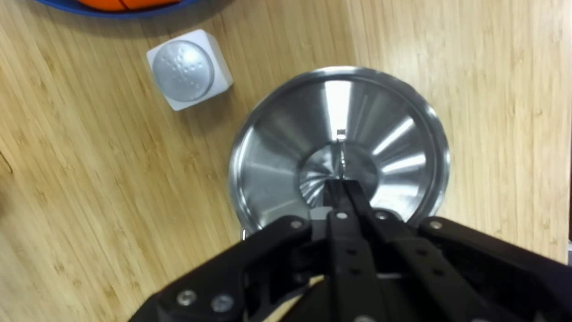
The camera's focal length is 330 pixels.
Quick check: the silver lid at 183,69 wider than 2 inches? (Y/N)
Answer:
N
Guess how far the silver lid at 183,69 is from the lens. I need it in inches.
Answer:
Looks like 6.6 inches.
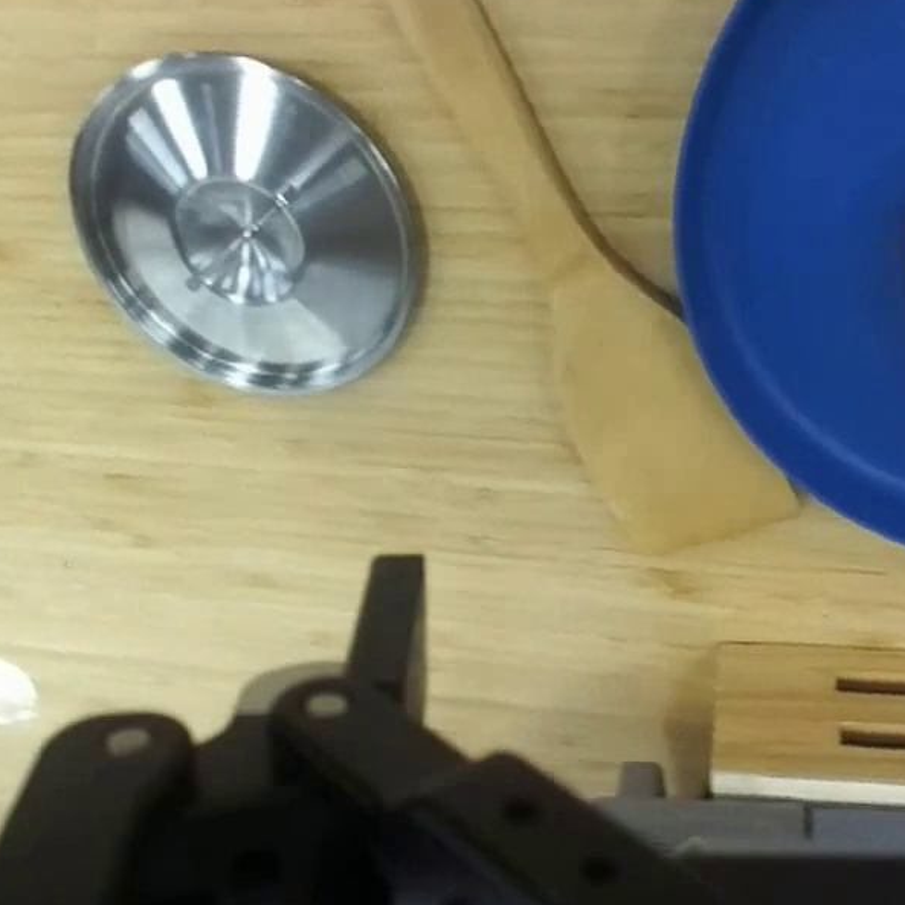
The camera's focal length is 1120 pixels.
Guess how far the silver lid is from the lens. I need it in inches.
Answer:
Looks like 14.1 inches.
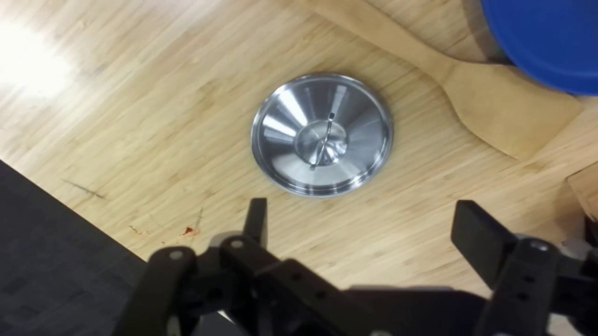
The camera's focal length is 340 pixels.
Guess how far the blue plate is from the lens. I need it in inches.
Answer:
Looks like 9.6 inches.
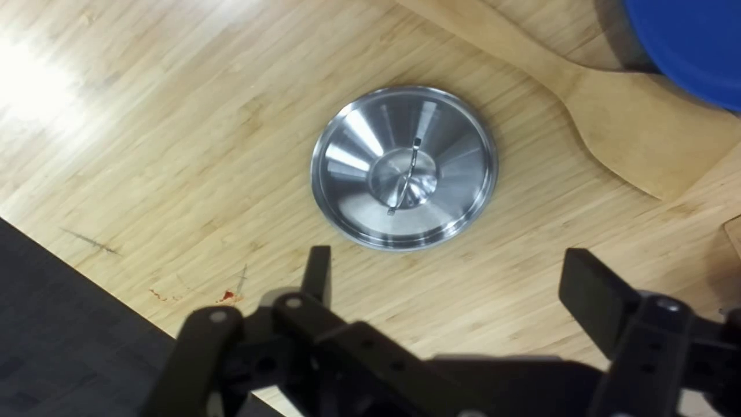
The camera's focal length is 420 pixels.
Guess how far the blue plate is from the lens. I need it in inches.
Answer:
Looks like 9.0 inches.
